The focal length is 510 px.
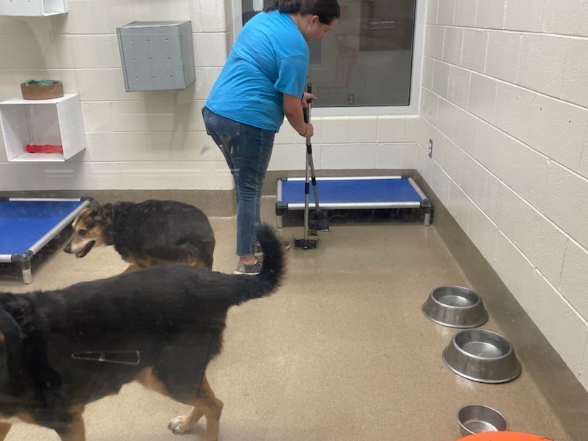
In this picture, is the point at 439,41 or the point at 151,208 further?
the point at 439,41

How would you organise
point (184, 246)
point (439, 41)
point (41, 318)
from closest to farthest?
point (41, 318) → point (184, 246) → point (439, 41)

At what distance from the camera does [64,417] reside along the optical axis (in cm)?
120

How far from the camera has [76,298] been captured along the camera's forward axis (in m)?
1.15

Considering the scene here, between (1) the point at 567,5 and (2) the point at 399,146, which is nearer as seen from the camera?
(1) the point at 567,5

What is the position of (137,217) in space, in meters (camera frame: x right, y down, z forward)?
(-0.41, -0.01, 1.34)

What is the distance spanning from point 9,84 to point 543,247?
5.25 ft

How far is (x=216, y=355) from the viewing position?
4.68ft

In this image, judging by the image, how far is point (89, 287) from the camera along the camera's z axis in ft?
3.86

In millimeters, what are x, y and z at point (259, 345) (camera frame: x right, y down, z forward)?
(-116, 416, 1710)

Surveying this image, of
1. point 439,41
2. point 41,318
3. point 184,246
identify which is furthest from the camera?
point 439,41

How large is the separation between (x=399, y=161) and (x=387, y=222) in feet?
1.61

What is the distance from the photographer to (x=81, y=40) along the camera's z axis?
4.69 ft

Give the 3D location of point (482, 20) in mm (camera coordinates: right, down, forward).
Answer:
(747, -792, 2052)

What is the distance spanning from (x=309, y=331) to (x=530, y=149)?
3.14 ft

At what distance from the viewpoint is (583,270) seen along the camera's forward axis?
1374mm

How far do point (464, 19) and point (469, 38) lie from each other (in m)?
0.11

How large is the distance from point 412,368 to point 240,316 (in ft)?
2.00

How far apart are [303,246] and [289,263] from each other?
66cm

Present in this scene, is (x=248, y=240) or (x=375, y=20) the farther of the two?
(x=375, y=20)

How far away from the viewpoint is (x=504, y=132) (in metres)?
1.86

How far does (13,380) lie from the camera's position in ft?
3.54

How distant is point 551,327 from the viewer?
155 centimetres
